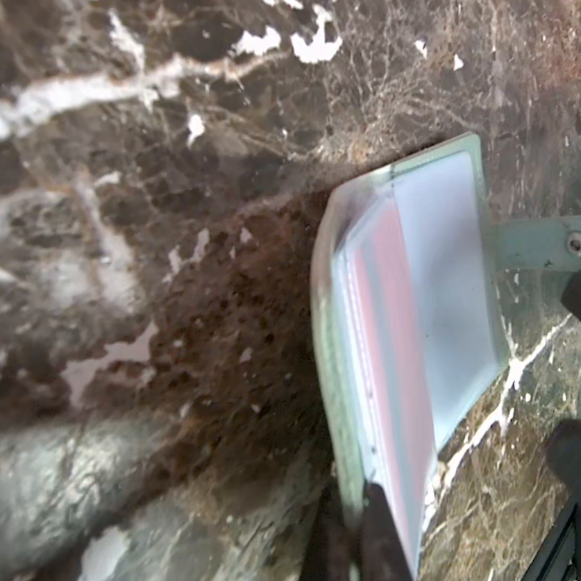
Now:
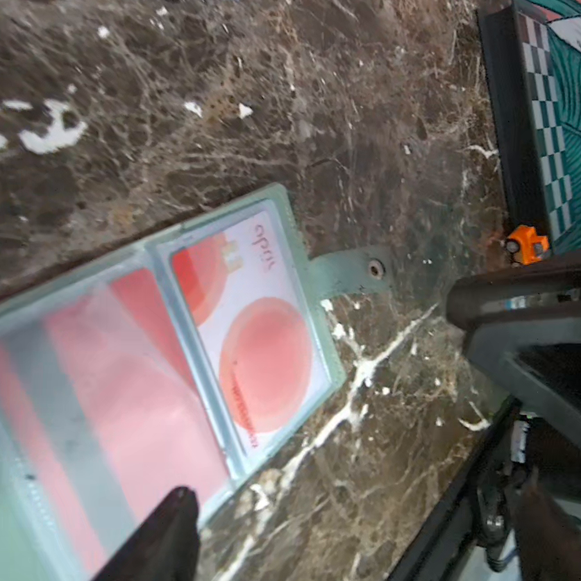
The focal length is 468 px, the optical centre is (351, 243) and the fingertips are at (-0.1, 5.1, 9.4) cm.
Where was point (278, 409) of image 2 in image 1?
[453, 395]
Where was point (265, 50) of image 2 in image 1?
[478, 1]
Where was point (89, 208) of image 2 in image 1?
[335, 136]
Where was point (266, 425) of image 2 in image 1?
[448, 412]
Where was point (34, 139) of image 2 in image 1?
[301, 45]
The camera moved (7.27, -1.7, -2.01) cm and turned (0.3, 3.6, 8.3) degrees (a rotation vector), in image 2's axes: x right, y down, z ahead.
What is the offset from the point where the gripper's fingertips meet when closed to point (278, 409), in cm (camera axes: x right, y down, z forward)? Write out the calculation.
Match in image 1: (453, 395)
Lens distortion: small
Without the rotation = (453, 395) rotated by (-0.3, -3.6, -8.3) degrees = (444, 382)
Disparity in x = 444 - 278 = 166 px
Pixels from centre = 444 - 351 = 93 px
Depth = (focal length × move right - pixels from centre × move ahead) / disparity = (468 × 7.27 - 93 × (-2.01)) / 166 = (3402.36 - (-186.93)) / 166 = 3589.29 / 166 = 21.6 cm
Right of the camera ≈ -3.4 cm
Down from the camera ≈ 7.2 cm
From the fingertips = (right, down, depth) - fingertips = (-3.4, 7.2, 21.6) - (-0.1, 5.1, 9.4) = (-3.3, 2.1, 12.2) cm
Would closing now pinch that exact spot? no
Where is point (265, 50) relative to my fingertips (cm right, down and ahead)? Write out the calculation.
Match in image 1: (478, 1)
Lens distortion: small
Without the rotation = (478, 1) rotated by (-0.3, -3.6, -8.3) degrees = (411, -6)
Disparity in x = 411 - 265 = 146 px
Pixels from centre = 411 - 351 = 60 px
Depth = (focal length × move right - pixels from centre × move ahead) / disparity = (468 × 7.27 - 60 × (-2.01)) / 146 = (3402.36 - (-120.6)) / 146 = 3522.96 / 146 = 24.1 cm
Right of the camera ≈ -4.4 cm
Down from the camera ≈ -9.3 cm
From the fingertips = (right, down, depth) - fingertips = (-4.4, -9.3, 24.1) - (-0.1, 5.1, 9.4) = (-4.3, -14.4, 14.7) cm
Would closing now pinch that exact spot? no
